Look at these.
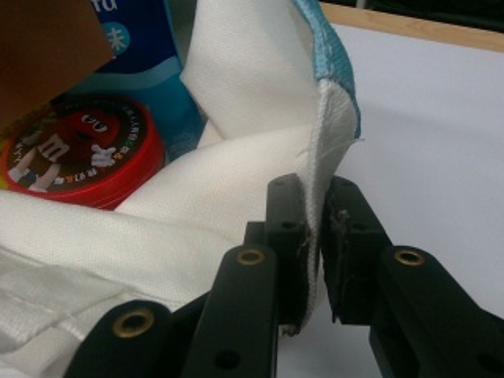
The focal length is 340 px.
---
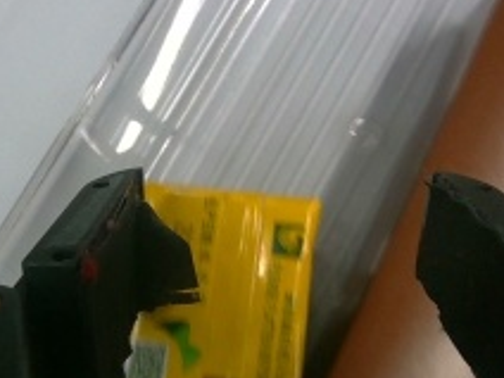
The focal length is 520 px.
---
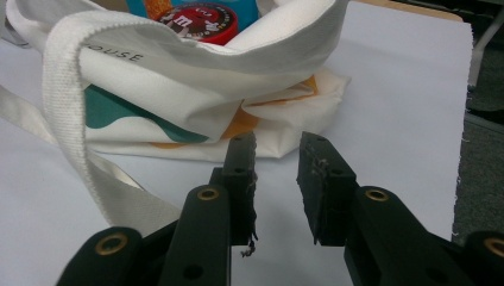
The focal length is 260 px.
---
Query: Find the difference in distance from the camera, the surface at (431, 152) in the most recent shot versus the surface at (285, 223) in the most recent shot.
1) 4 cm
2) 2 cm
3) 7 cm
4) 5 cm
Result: 1)
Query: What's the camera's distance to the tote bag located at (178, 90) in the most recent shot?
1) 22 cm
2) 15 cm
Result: 2)
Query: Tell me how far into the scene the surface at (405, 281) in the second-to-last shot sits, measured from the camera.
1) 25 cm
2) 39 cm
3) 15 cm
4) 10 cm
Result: 3)
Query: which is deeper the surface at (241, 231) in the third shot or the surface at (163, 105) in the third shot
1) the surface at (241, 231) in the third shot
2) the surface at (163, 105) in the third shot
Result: 2)
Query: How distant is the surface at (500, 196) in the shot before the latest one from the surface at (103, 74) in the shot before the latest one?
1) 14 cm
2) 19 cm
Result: 2)
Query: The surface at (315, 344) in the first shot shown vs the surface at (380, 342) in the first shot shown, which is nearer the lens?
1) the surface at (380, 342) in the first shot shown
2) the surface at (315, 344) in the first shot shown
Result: 1)
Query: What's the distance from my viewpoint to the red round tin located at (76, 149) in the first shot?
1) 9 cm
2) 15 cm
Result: 2)
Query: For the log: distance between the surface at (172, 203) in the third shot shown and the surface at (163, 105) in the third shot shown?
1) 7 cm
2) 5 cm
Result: 1)
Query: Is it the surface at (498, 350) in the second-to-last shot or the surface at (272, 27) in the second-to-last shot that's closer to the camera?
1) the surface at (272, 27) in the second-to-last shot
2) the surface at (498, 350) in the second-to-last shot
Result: 2)
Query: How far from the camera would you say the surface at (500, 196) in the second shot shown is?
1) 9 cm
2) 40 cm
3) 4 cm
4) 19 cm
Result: 1)
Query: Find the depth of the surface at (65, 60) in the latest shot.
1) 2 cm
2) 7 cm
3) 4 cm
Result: 2)
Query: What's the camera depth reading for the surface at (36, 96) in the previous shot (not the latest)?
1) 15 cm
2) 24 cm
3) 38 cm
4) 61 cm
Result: 2)
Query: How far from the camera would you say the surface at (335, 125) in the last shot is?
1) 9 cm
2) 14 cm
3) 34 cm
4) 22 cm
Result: 4)
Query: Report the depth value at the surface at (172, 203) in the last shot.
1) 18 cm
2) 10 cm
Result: 1)
